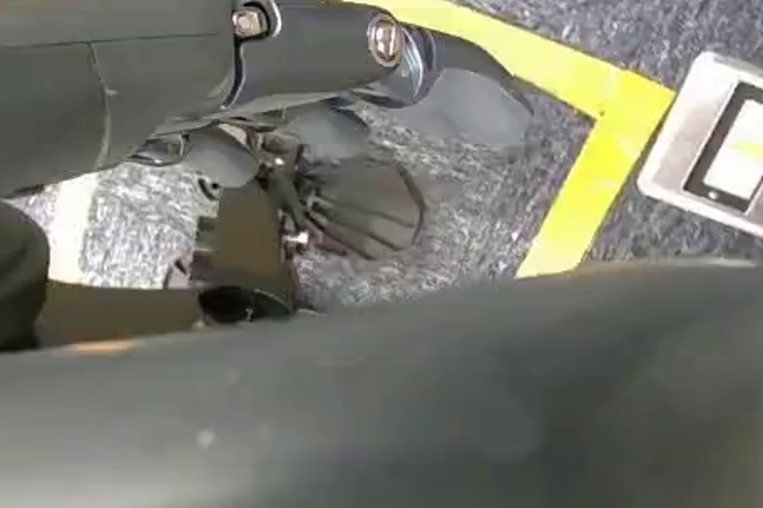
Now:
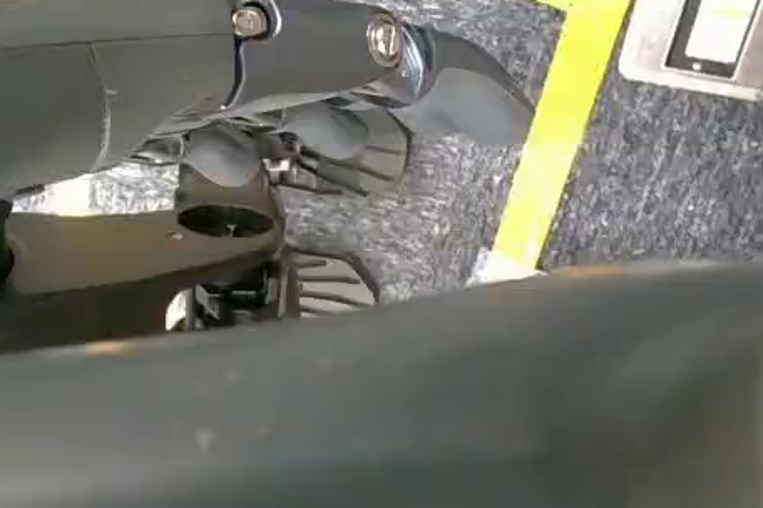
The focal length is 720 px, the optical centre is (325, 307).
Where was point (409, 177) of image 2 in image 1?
[415, 249]
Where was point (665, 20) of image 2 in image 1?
[689, 146]
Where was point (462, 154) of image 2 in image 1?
[472, 236]
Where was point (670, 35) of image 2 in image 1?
[692, 161]
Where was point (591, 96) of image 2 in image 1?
[606, 203]
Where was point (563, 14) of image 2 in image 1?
[592, 121]
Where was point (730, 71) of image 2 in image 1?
[744, 205]
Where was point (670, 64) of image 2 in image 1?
[687, 188]
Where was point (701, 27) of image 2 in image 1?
[723, 159]
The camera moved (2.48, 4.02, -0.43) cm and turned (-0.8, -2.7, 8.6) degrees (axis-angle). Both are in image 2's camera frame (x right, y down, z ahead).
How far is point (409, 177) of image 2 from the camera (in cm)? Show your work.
In image 1: (415, 249)
Lens distortion: small
Corrected for the turn = (415, 249) rotated by (0.8, 2.7, -8.6) degrees = (439, 223)
Parallax in y = 223 - 177 = 46 px
Pixels from centre = 223 - 307 = -84 px
Depth = (focal length × move down - pixels from centre × move ahead) / parallax = (720 × 4.02 - (-84) × (-0.43)) / 46 = (2894.4 - 36.12) / 46 = 2858.28 / 46 = 62.1 cm
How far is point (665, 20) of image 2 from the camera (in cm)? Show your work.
In image 1: (689, 146)
Lens distortion: small
Corrected for the turn = (689, 146) rotated by (0.8, 2.7, -8.6) degrees = (704, 75)
Parallax in y = 75 - 20 = 55 px
Pixels from centre = 75 - 307 = -232 px
Depth = (focal length × move down - pixels from centre × move ahead) / parallax = (720 × 4.02 - (-232) × (-0.43)) / 55 = (2894.4 - 99.76) / 55 = 2794.64 / 55 = 50.8 cm
